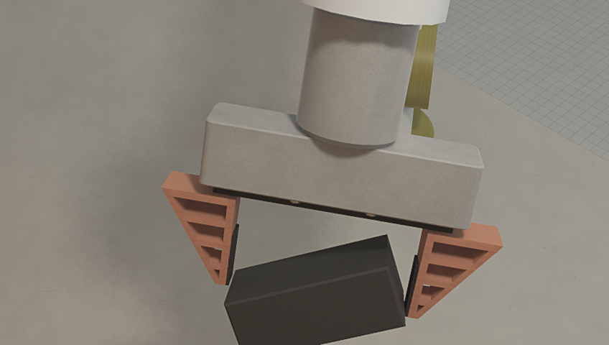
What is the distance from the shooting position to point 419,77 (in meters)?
0.786

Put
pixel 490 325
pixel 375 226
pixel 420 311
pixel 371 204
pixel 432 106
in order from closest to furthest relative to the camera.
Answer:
pixel 371 204 < pixel 420 311 < pixel 490 325 < pixel 375 226 < pixel 432 106

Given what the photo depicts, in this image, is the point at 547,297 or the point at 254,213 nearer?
the point at 547,297

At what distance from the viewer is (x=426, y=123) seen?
0.891 metres

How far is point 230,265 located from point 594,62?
226.4cm

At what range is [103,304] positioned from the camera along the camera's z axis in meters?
0.770

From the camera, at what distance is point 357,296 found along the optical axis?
0.383 metres

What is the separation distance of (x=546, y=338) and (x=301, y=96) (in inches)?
18.32

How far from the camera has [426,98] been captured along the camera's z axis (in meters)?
0.801

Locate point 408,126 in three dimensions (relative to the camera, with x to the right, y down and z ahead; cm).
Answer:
(10.5, -4.7, 86.2)

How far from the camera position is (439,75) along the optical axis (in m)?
1.006

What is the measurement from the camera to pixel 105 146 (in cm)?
92.1

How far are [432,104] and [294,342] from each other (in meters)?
0.613

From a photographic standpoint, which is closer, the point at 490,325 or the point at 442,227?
the point at 442,227

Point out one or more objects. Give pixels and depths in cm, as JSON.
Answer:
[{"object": "block", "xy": [318, 296], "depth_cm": 38.5}]

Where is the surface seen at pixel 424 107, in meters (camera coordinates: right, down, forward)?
(0.115, -0.063, 0.820)

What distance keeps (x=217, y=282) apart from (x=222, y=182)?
0.055 m

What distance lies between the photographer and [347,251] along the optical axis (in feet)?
1.329
